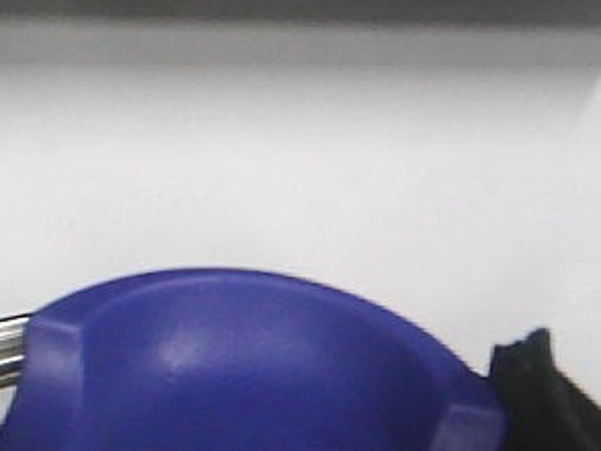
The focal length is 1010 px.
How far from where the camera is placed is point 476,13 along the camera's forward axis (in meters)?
0.461

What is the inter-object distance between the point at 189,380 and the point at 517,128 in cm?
39.0

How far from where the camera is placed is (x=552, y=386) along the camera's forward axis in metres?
0.106

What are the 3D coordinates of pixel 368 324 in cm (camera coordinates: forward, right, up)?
(12.7, 0.8, -1.2)

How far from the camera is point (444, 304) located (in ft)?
1.661

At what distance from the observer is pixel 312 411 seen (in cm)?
12.3

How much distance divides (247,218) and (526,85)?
149mm

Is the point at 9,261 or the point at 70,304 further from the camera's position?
the point at 9,261

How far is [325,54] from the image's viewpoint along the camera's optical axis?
17.22 inches

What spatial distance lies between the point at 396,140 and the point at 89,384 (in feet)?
1.185

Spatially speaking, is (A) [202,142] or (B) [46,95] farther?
(A) [202,142]

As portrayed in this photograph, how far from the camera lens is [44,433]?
10.9 cm

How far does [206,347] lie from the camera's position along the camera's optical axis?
0.413ft

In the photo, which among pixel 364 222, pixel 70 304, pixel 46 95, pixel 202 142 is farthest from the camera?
pixel 364 222

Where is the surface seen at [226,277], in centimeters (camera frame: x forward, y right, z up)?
(12.9, -0.9, -0.7)

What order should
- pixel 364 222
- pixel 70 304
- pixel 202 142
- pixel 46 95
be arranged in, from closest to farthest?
pixel 70 304 < pixel 46 95 < pixel 202 142 < pixel 364 222

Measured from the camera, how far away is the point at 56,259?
41.8 cm

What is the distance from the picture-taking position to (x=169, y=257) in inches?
17.27

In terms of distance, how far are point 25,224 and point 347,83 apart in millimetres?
152

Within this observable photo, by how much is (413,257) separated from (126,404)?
379mm

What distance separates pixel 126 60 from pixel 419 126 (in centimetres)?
14.3

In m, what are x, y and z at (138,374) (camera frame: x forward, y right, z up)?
(0.120, -0.019, -0.017)

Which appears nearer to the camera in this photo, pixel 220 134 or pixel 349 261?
pixel 220 134
